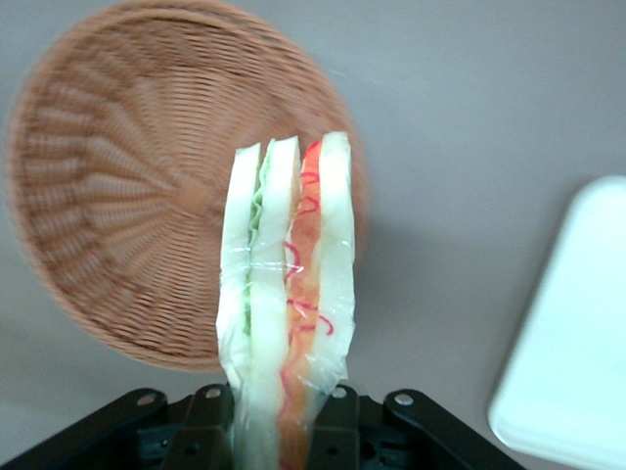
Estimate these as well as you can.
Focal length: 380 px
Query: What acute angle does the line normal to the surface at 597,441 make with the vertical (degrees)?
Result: 1
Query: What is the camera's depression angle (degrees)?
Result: 77
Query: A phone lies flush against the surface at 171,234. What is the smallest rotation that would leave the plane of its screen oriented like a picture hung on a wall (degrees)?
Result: 89
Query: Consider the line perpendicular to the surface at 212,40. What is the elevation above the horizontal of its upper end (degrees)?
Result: 28
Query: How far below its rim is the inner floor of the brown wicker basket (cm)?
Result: 4.5
